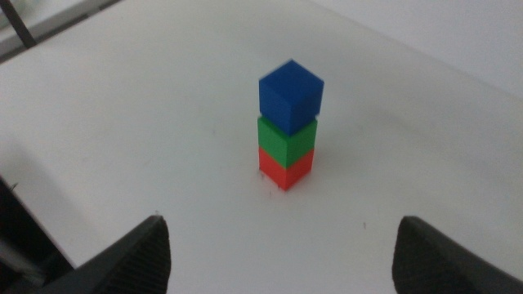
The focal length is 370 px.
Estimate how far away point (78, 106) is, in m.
0.567
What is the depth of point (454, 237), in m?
0.435
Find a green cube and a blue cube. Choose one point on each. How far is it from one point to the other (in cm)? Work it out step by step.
Green cube: pixel (286, 147), depth ≈ 40.0 cm
Blue cube: pixel (291, 86), depth ≈ 36.9 cm
Difference in the image plane ≈ 6.1 cm
Depth difference = 40.0 - 36.9 = 3.1 cm
Distance = sqrt(difference in the image plane^2 + depth difference^2) = sqrt(6.1^2 + 3.1^2) = 6.8 cm
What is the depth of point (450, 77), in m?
0.592
